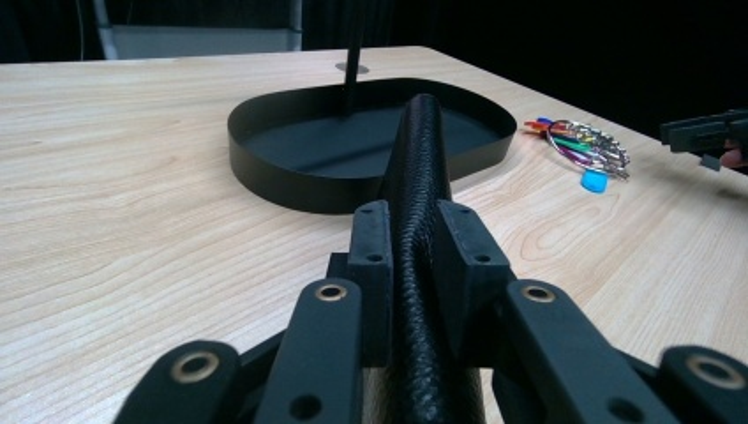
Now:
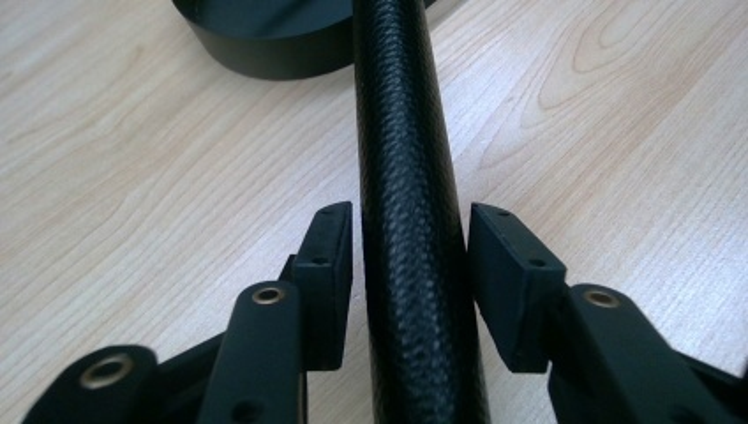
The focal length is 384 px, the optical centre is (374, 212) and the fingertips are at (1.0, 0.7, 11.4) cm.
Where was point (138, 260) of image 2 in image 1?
[106, 318]
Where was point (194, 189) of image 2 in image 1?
[192, 269]
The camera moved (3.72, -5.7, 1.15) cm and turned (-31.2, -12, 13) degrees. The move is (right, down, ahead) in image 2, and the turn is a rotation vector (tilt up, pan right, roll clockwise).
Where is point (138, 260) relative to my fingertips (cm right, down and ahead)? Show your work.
In image 1: (106, 318)
Lens distortion: small
Without the rotation = (106, 318) rotated by (31.2, 12, -13) degrees = (222, 147)
Parallax in y = 147 - 260 = -113 px
Pixels from centre = 147 - 212 = -65 px
Depth = (focal length * move down - pixels from centre * move ahead) / parallax = (384 * (-5.7) - (-65) * 1.15) / (-113) = (-2188.8 - (-74.75)) / (-113) = -2114.05 / (-113) = 18.7 cm
Right of the camera: about -11.6 cm
Down from the camera: about 2.4 cm
From the fingertips = (right, down, depth) - fingertips = (-11.6, 2.4, 18.7) - (1.0, 0.7, 11.4) = (-12.6, 1.7, 7.3) cm
If I closed now, would that point be between the fingertips? no
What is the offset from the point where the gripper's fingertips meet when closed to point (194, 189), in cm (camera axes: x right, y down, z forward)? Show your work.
In image 1: (192, 269)
Lens distortion: small
Without the rotation = (192, 269) rotated by (31.2, 12, -13) degrees = (271, 87)
Parallax in y = 87 - 189 = -102 px
Pixels from centre = 87 - 212 = -125 px
Depth = (focal length * move down - pixels from centre * move ahead) / parallax = (384 * (-5.7) - (-125) * 1.15) / (-102) = (-2188.8 - (-143.75)) / (-102) = -2045.05 / (-102) = 20.0 cm
Right of the camera = (x - centre x) * depth / focal length = (194 - 374) * 20.0 / 384 = -9.4 cm
Down from the camera = (y - centre y) * depth / focal length = (189 - 212) * 20.0 / 384 = -1.2 cm
From the fingertips = (right, down, depth) - fingertips = (-9.4, -1.2, 20.0) - (1.0, 0.7, 11.4) = (-10.4, -1.9, 8.6) cm
If I closed now, would that point be between the fingertips? no
